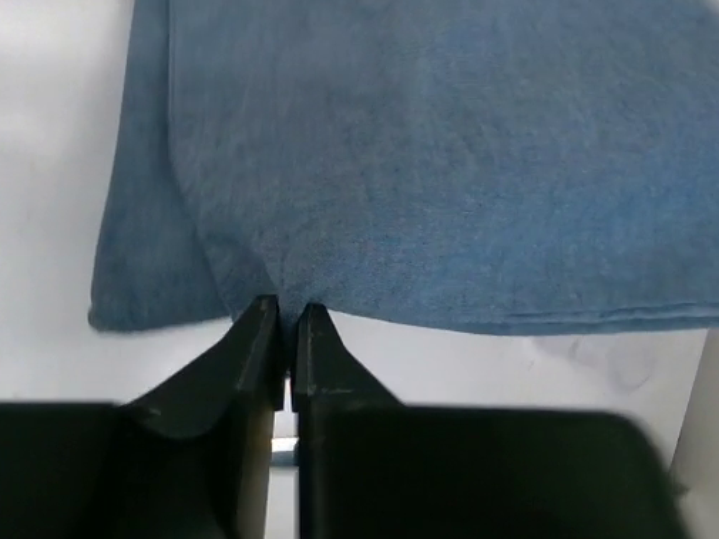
What's the sideways correction so the jaws line up with the blue cloth located at (386, 49)? Round it. Write numbers in words.
Answer: Right by five centimetres
Please estimate how far the blue cloth located at (386, 49) lies ahead of the gripper tips along its pointing axis. Round it. Write numbers in words.
Answer: Twenty-three centimetres
